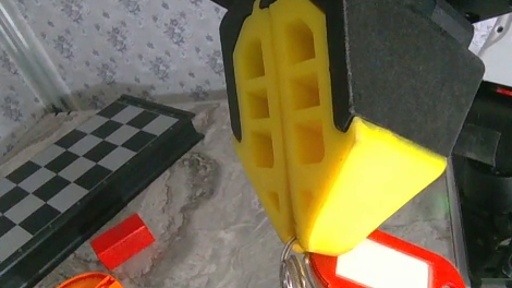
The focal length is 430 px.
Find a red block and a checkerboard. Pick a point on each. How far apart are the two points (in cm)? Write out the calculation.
Red block: pixel (128, 238), depth ~ 47.8 cm
Checkerboard: pixel (31, 218), depth ~ 51.3 cm
Difference in the image plane ~ 13.4 cm
Depth difference = 51.3 - 47.8 = 3.5 cm
Straight-line distance = sqrt(difference in the image plane**2 + depth difference**2) = sqrt(13.4**2 + 3.5**2) = 13.8 cm
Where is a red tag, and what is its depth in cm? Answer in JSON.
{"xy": [391, 276], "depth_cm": 11.6}
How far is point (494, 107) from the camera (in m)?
0.347
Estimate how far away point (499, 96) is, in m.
0.347
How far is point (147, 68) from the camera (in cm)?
79.9
